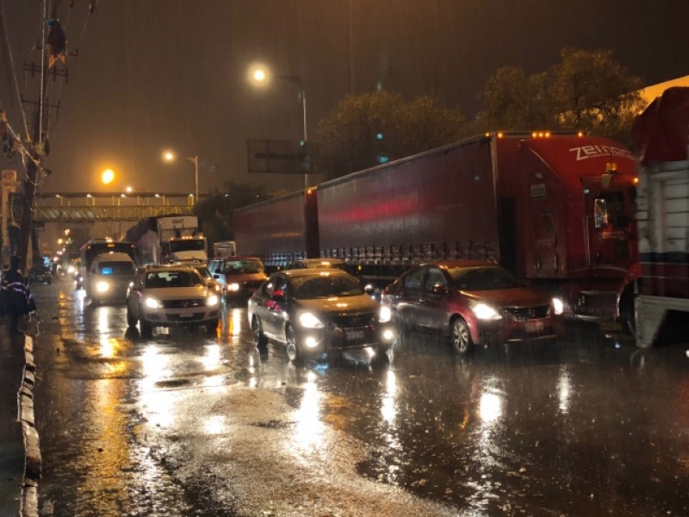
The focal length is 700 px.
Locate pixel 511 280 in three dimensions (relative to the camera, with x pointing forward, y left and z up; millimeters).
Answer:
(12406, -2973, -392)

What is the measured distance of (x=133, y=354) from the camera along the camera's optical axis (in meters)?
13.0

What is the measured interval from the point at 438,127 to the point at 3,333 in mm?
22786

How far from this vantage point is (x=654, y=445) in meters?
6.33

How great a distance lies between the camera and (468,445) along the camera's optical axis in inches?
257

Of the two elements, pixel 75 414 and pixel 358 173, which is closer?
pixel 75 414

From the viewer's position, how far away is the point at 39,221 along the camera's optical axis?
71688mm

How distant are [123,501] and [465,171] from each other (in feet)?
38.8

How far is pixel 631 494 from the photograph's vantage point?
5.13 m

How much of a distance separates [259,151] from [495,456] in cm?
2779

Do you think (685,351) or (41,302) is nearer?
(685,351)

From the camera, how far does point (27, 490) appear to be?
213 inches

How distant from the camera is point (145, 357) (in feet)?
41.6

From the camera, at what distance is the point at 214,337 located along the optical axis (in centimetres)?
1535

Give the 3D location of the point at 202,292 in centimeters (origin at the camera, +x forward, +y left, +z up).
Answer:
(1575, 321, -77)

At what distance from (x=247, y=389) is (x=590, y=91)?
67.0ft

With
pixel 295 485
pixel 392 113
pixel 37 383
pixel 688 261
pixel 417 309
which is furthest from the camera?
pixel 392 113

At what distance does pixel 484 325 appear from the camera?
36.3 ft

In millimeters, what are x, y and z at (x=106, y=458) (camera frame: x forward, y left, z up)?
(6359, 2178, -1831)

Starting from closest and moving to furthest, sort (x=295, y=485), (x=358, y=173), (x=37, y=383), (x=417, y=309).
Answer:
(x=295, y=485)
(x=37, y=383)
(x=417, y=309)
(x=358, y=173)

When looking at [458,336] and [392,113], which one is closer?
[458,336]

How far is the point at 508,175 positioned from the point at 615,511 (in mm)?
10217

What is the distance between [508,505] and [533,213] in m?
9.59
